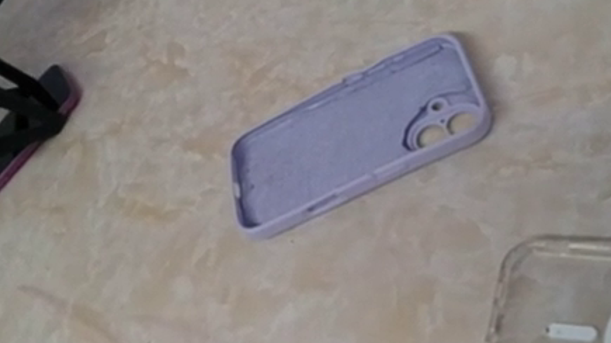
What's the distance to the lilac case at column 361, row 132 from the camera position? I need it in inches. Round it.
Approximately 16 in.

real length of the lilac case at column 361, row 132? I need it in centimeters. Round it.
Approximately 15 cm.

